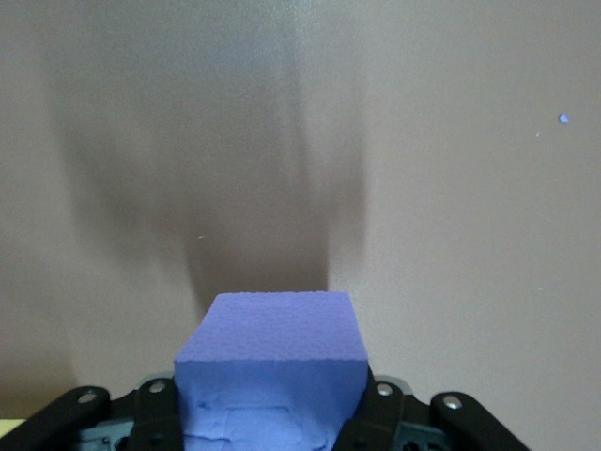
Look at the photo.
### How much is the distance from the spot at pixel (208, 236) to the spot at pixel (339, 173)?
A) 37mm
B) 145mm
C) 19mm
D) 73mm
D) 73mm

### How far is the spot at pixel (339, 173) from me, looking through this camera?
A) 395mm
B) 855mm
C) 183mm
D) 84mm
C) 183mm

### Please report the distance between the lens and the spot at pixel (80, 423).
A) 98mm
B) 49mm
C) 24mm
A) 98mm

